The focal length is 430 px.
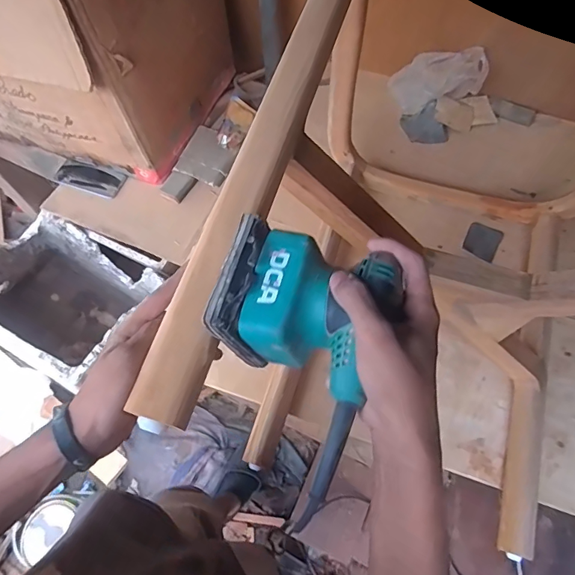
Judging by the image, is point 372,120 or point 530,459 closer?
point 530,459

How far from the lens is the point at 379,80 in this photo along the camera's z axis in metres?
1.151

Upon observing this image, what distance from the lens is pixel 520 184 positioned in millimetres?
1041

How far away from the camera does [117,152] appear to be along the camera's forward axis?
3.308 ft

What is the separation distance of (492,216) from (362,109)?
42.4 centimetres

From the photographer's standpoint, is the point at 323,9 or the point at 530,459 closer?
the point at 323,9

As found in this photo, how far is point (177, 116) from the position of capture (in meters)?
1.027

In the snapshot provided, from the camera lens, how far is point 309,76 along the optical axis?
1.489 feet

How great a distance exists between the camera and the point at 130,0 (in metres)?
0.773

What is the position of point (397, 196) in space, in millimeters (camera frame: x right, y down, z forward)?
(257, -212, 1015)

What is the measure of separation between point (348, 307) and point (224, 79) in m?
1.054

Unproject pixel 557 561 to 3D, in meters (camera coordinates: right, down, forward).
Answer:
(0.803, 0.814, 1.287)

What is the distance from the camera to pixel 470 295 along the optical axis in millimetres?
584

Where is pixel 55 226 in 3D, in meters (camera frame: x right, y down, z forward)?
(-0.763, -0.201, 1.426)

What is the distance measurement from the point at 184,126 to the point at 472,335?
0.824 metres

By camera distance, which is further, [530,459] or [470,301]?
[530,459]

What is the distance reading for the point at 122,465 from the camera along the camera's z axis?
1138mm

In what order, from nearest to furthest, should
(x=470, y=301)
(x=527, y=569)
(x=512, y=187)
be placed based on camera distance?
(x=470, y=301) < (x=512, y=187) < (x=527, y=569)

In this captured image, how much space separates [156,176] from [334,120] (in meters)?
0.452

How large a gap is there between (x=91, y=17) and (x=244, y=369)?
0.664 m

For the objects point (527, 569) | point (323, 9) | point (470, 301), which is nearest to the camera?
point (323, 9)

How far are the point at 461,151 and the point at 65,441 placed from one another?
43.29 inches

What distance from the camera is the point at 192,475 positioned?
1.297m
